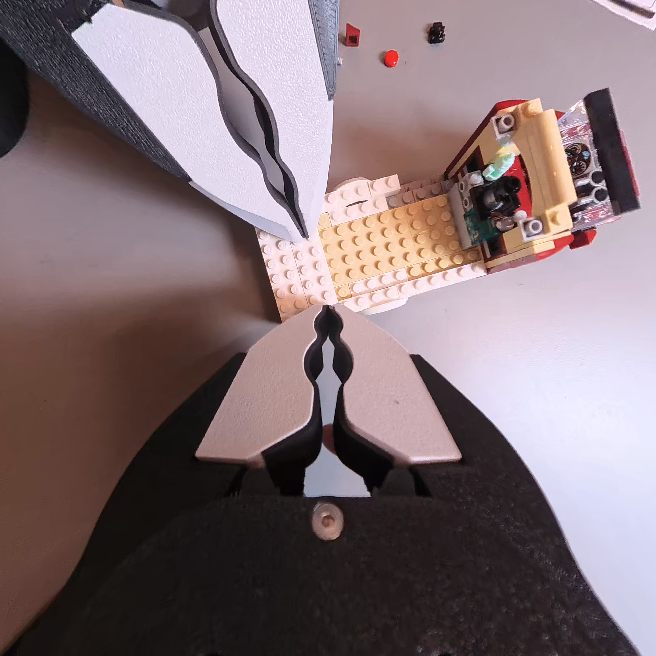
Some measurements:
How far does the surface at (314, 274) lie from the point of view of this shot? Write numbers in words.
one hundred fifty-one millimetres
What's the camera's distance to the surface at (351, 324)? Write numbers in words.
one hundred eleven millimetres
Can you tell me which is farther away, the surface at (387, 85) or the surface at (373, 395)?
the surface at (387, 85)
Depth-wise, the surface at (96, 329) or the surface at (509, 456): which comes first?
the surface at (509, 456)
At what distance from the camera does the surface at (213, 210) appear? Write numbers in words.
one hundred sixty-nine millimetres
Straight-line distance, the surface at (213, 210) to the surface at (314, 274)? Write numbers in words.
seventy-eight millimetres
